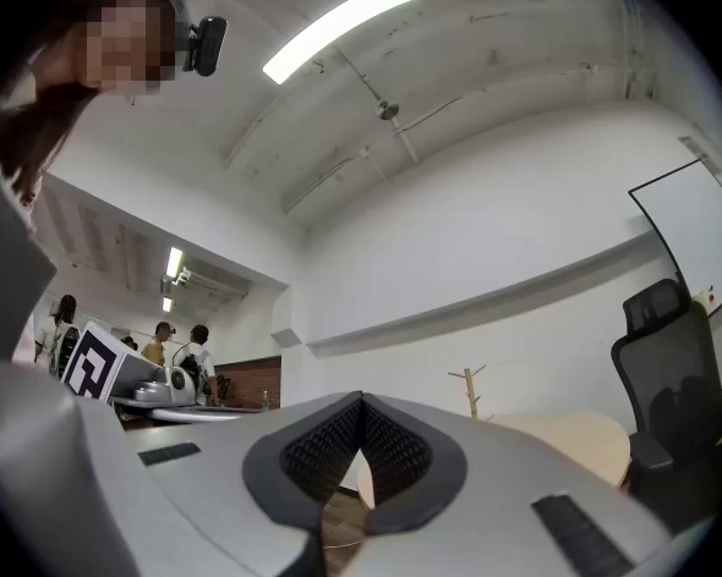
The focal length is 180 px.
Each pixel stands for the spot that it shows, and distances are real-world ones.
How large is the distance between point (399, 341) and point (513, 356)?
800mm

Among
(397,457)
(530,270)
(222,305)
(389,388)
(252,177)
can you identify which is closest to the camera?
(397,457)

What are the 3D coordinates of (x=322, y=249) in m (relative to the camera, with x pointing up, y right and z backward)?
(0.470, -0.467, -2.199)

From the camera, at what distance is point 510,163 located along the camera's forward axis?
3.765 ft

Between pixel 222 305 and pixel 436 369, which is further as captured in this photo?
pixel 222 305

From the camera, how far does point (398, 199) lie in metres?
1.742

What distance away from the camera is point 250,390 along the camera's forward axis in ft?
8.173

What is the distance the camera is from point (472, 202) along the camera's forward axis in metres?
1.259

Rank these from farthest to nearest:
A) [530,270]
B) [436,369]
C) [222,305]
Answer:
[222,305]
[436,369]
[530,270]

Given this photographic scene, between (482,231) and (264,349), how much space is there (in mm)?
2810

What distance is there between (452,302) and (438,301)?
9.0 cm

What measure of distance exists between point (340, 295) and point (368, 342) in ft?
1.692

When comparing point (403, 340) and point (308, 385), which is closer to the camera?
point (403, 340)

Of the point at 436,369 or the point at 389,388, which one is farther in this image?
the point at 389,388

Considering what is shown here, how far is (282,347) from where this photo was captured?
6.427 ft

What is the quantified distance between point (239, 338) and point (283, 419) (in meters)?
3.810

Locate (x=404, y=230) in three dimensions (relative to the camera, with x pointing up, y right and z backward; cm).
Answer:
(50.8, 37.7, -155.6)

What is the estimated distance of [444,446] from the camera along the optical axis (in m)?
0.048

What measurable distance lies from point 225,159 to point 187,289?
3572mm

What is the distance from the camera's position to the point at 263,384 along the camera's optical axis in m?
2.325

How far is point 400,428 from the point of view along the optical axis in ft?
0.217

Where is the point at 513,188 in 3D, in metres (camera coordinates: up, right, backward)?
(0.773, 1.155, -1.086)

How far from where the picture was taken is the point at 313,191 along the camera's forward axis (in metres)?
2.093
